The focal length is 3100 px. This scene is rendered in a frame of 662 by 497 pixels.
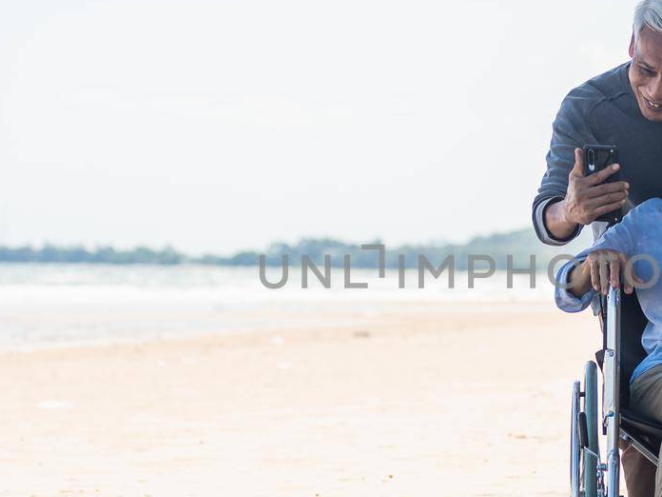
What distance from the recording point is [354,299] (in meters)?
78.5

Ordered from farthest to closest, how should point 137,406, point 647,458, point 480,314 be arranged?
point 480,314, point 137,406, point 647,458

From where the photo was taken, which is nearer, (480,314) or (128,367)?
(128,367)

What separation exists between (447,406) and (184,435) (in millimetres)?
3691

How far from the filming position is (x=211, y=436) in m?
18.7

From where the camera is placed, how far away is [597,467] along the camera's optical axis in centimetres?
727

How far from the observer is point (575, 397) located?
7522 millimetres

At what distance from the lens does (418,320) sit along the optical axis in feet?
181

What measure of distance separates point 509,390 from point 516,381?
2.06 m

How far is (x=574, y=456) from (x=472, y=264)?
6744cm

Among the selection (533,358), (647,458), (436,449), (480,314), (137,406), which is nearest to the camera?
(647,458)

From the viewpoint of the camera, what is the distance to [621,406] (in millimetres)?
7396

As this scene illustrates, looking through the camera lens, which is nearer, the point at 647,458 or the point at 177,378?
the point at 647,458

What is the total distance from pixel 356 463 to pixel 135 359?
17.6 meters

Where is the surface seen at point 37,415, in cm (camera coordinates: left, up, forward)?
(201, -114, 2136)

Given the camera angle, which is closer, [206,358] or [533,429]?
[533,429]

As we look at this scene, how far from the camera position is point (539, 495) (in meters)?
13.3

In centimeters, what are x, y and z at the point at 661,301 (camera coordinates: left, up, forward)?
(-81, -13, 754)

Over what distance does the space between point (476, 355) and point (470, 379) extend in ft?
23.2

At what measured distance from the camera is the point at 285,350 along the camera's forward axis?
36057 millimetres

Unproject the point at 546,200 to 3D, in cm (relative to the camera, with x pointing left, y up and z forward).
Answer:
(-54, 12, 782)

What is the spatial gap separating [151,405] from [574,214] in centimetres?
1570

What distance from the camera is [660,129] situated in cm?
787
